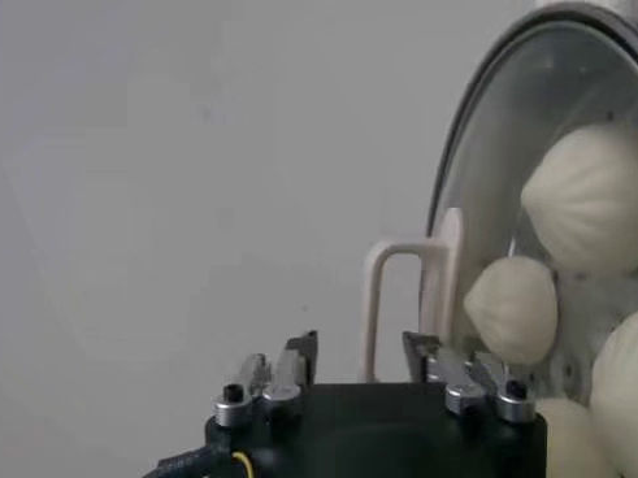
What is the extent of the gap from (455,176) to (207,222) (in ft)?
1.056

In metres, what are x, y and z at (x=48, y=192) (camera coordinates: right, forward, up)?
(-0.322, 0.521, 0.055)

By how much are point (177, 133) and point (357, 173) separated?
0.221 metres

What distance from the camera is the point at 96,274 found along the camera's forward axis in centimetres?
52.8

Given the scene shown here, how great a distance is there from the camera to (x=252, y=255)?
1.728ft

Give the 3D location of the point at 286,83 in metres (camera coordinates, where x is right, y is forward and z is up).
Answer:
(-0.038, 0.512, 0.185)

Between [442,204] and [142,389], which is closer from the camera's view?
[442,204]

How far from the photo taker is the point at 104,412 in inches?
21.29

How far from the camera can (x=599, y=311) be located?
24.2cm

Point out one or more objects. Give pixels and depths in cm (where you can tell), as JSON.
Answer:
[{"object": "cream bar handle", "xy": [413, 303]}, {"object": "steamed baozi", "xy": [598, 196], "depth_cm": 19.5}]

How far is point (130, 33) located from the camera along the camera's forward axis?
50.8 centimetres

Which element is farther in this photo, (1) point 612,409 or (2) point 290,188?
(2) point 290,188

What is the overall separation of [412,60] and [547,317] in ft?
1.183

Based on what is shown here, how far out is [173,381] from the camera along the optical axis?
53.7cm

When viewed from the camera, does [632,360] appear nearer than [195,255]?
Yes

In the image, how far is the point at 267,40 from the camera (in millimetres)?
509

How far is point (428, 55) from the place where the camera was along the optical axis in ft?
1.674

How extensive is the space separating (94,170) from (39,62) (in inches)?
5.39
